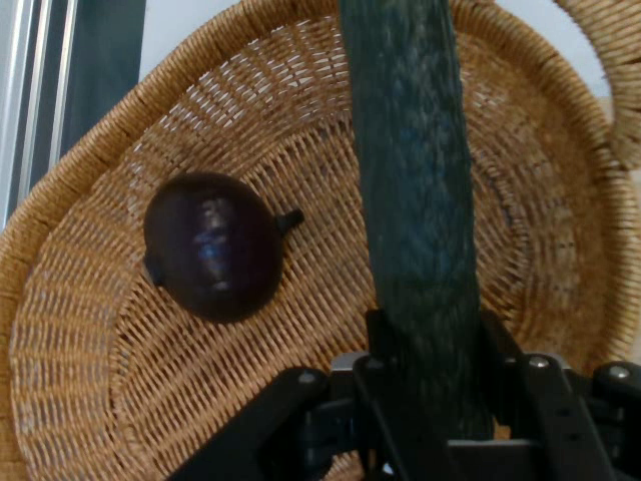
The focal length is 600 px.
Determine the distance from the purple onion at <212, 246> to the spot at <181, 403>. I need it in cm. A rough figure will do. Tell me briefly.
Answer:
Approximately 12 centimeters.
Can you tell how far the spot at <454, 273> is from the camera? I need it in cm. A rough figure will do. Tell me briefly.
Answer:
It's roughly 16 centimeters from the lens.
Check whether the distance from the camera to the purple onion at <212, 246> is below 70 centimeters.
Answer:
Yep
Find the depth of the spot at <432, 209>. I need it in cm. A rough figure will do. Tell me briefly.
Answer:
The camera is 16 centimeters from the spot at <432, 209>.
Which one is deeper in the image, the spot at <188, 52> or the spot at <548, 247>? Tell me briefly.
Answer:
Probably the spot at <188, 52>.
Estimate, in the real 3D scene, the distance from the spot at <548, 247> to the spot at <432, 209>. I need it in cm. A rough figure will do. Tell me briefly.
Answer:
roughly 16 centimeters
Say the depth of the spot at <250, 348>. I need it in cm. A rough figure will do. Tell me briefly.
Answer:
Roughly 36 centimeters.
